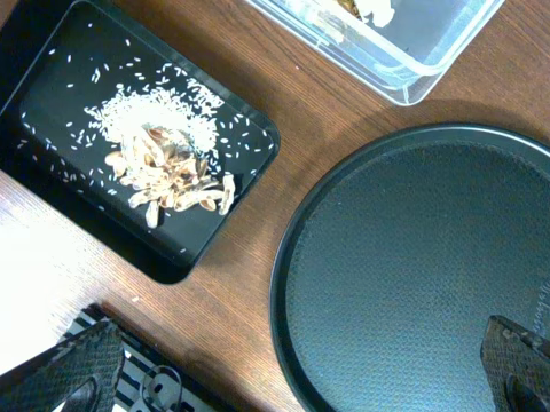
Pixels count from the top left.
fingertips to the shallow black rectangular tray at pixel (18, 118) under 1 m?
yes
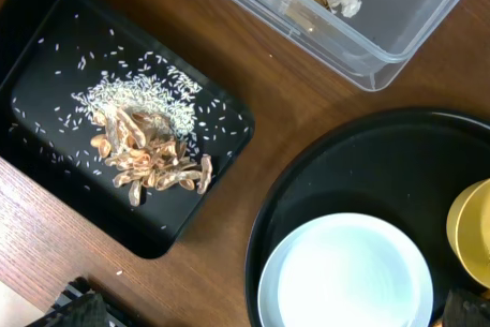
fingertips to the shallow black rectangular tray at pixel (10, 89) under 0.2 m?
no
